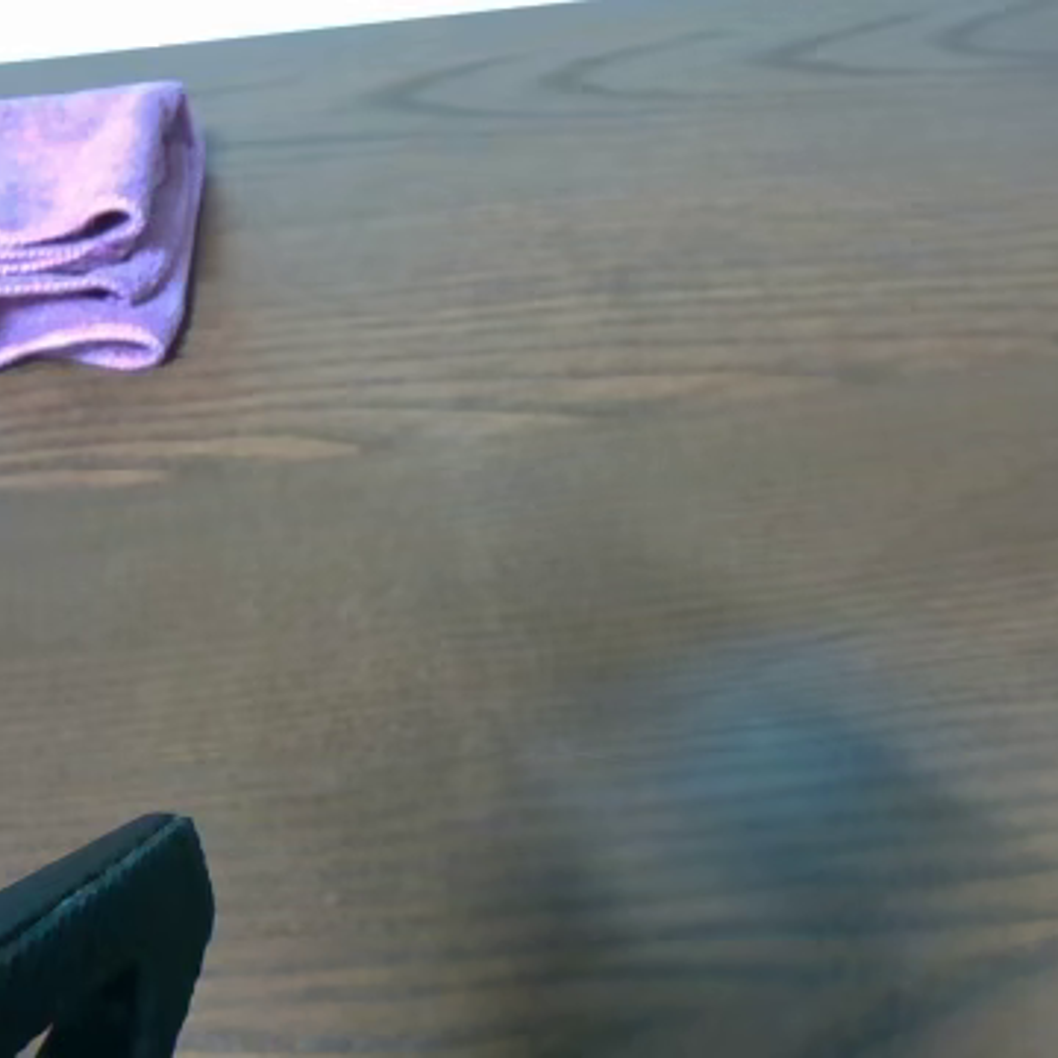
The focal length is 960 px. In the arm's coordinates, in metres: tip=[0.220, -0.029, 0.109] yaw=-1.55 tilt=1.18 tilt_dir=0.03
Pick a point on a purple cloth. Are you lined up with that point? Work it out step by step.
Purple cloth: at (19, 210)
Spot straight below the gripper: below the picture
Gap right in the picture ~ -0.220 m
Gap up in the picture ~ 0.267 m
Picture right, in the arm's axes = (cos(yaw), sin(yaw)) = (cos(-1.55), sin(-1.55)) = (0.021, -1.000)
Picture up, in the arm's axes = (-sin(yaw), cos(yaw)) = (1.000, 0.021)
Move = gap right * picture right + gap up * picture up = -0.220 * (0.021, -1.000) + 0.267 * (1.000, 0.021) = (0.262, 0.226) m
Goal = tip + move = (0.220, -0.029) + (0.262, 0.226) = (0.482, 0.197) m
Distance to move = sqrt(0.262**2 + 0.226**2) = 0.346 m
Lined up (within 0.02 m)? 0.346 >= 0.02, so no
